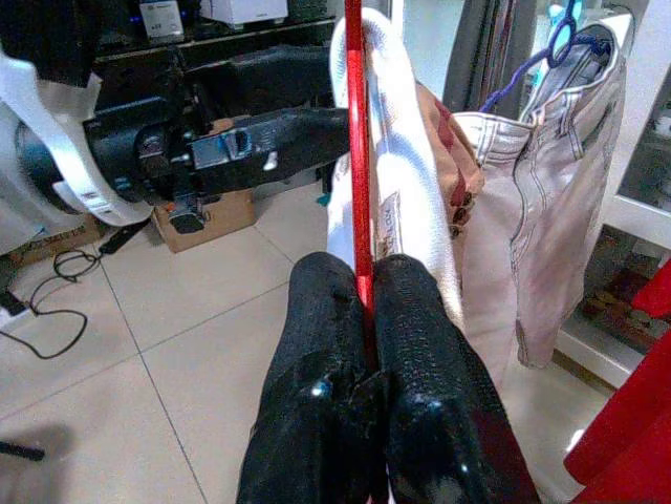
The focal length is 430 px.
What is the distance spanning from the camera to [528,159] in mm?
337

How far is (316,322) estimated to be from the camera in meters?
0.069

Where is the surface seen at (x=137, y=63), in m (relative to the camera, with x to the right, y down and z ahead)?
(-0.077, -0.072, 0.165)

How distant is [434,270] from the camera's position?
0.103 metres

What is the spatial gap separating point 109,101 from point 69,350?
4.386 ft

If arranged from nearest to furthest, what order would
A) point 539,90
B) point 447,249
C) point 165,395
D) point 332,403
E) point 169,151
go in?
point 332,403, point 447,249, point 169,151, point 539,90, point 165,395

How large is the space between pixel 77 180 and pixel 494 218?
29.4 centimetres

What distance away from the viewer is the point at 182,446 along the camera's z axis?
0.936 m

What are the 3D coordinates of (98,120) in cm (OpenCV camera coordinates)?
(-8.2, -4.4, 14.6)

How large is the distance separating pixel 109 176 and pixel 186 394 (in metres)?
1.007

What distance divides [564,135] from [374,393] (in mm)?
362

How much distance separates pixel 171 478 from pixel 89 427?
0.277m

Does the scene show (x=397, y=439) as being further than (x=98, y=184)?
No

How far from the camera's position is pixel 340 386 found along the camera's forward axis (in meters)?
0.060

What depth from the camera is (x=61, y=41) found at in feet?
0.393

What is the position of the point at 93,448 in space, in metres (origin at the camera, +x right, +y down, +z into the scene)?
(-0.554, 0.457, 0.971)

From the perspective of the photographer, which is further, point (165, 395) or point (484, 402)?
point (165, 395)

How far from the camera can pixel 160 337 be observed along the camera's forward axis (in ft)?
3.916

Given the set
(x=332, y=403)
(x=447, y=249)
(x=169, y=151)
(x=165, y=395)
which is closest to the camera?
(x=332, y=403)

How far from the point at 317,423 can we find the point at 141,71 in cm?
15.4

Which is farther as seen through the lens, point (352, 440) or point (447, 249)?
point (447, 249)

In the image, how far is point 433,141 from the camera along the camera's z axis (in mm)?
135

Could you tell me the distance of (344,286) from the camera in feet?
0.264
